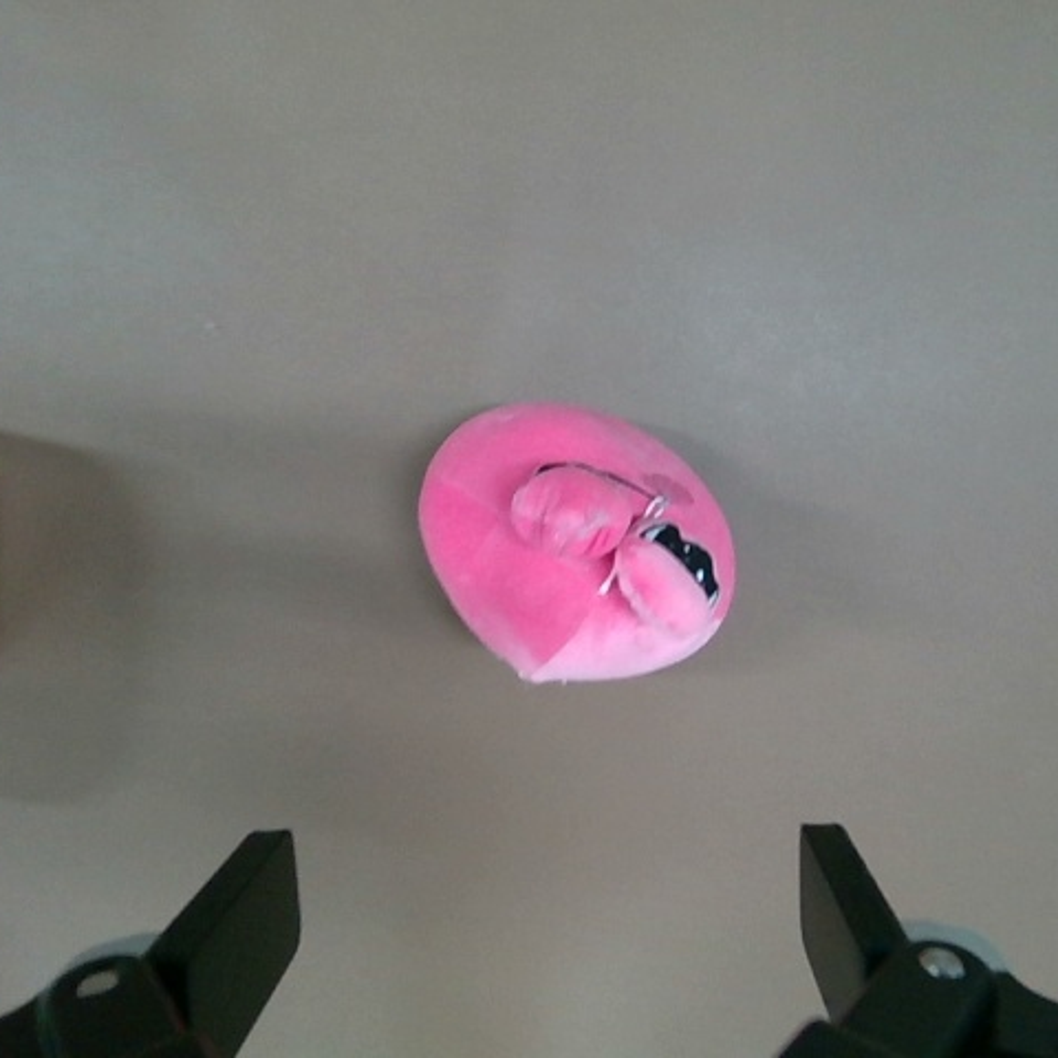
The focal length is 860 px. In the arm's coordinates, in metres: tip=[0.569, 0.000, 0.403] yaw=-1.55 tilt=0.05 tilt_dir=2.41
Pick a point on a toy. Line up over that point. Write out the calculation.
Toy: at (580, 549)
Spot straight below the gripper: (596, 578)
Offset right in the picture ≈ -0.007 m
Offset up in the picture ≈ 0.017 m
Picture right, in the arm's axes = (cos(yaw), sin(yaw)) = (cos(-1.55), sin(-1.55)) = (0.021, -1.000)
Picture up, in the arm's axes = (-sin(yaw), cos(yaw)) = (1.000, 0.021)
Move = offset right × picture right + offset up × picture up = -0.007 × (0.021, -1.000) + 0.017 × (1.000, 0.021) = (0.017, 0.007) m
Goal = tip + move = (0.569, 0.000) + (0.017, 0.007) = (0.586, 0.007) m
Distance to move = √(0.017² + 0.007²) = 0.018 m
Lined up before moving (within 0.02 m)? 0.018 < 0.02, so yes
